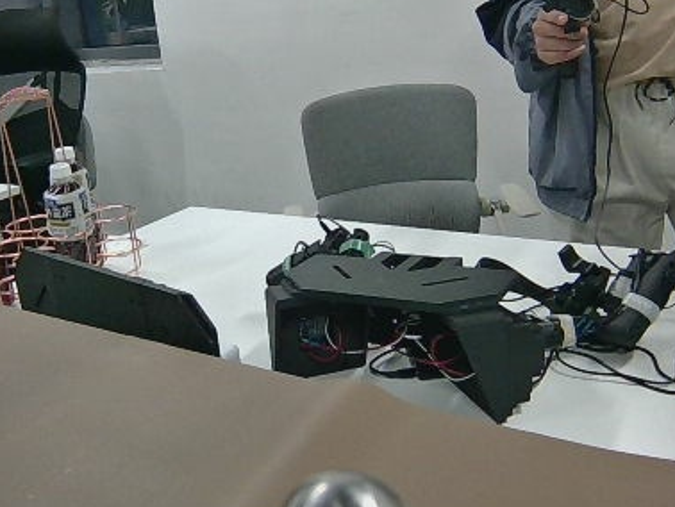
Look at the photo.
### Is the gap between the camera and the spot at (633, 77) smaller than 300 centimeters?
yes

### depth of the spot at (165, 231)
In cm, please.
156.4

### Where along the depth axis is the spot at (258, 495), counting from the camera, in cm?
58.6

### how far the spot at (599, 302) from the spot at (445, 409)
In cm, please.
25.0

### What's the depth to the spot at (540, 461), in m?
0.602

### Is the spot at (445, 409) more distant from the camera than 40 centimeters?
yes

